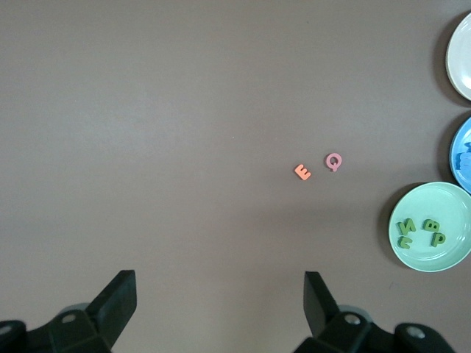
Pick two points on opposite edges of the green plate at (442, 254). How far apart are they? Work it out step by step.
Physical size: about 20.0 cm
Opposite edges: (429, 182), (429, 272)
Size in pixels = 272 - 182 = 90 px
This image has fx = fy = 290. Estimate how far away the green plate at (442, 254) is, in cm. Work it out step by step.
Distance from the camera = focal length * physical size / size in pixels = 290 * 20.0 / 90 = 64.4 cm
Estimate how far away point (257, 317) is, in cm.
64.6
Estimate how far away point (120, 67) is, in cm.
57.4
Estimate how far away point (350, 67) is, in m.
0.588
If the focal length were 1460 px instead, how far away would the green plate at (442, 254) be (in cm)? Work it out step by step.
Distance from the camera = focal length * physical size / size in pixels = 1460 * 20.0 / 90 = 324.4 cm
